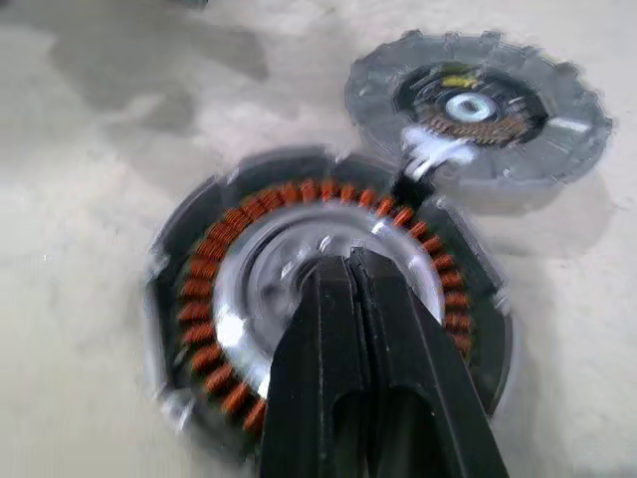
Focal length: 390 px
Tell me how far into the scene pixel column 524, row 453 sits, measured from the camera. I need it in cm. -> Somewhere near 11.2 cm.
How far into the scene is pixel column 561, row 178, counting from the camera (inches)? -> Somewhere near 4.9 in.
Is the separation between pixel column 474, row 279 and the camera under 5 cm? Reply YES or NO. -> NO
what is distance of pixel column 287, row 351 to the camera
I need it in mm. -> It's about 65 mm away.
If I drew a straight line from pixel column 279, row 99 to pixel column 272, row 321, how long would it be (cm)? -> The distance is about 11.6 cm.
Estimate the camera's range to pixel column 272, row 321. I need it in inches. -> 3.9 in or so.
